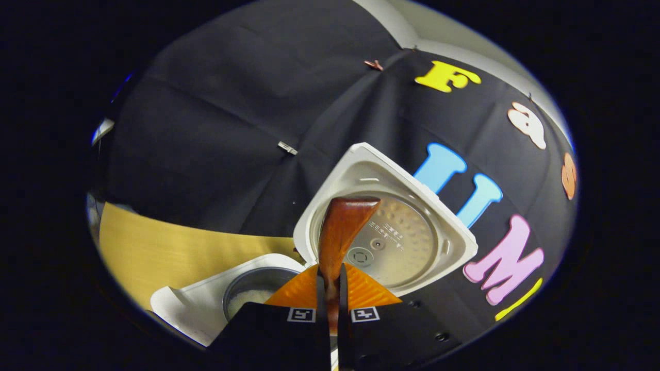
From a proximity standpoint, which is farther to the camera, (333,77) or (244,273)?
(333,77)

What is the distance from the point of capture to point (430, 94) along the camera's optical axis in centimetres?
52.3

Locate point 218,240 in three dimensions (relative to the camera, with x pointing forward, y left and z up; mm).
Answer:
(514, 449, -237)

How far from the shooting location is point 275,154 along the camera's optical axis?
78.4 cm

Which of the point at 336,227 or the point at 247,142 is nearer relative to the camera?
the point at 336,227

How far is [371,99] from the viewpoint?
631 mm

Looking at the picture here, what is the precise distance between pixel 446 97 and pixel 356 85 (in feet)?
1.46

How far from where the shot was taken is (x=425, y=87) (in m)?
0.53

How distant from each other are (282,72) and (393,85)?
526 millimetres

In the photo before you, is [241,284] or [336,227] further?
[241,284]

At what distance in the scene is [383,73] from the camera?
60.6 cm

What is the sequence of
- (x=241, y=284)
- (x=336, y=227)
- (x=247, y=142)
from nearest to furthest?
(x=336, y=227), (x=241, y=284), (x=247, y=142)

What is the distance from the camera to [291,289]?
3.50 inches

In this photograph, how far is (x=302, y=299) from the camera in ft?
0.25

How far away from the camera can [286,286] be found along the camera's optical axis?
9.2cm

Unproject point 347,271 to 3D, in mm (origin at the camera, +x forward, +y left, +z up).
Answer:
(114, -12, -74)

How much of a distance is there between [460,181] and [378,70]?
712 mm

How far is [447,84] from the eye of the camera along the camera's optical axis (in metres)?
0.48

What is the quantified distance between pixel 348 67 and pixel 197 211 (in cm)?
115.5

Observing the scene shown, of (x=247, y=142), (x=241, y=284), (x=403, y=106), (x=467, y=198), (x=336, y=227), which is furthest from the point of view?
(x=247, y=142)

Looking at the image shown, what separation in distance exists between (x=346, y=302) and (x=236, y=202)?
35.90 inches

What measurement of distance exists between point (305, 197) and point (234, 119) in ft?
1.82

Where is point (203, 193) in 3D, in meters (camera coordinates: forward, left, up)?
(0.666, 0.661, -0.031)
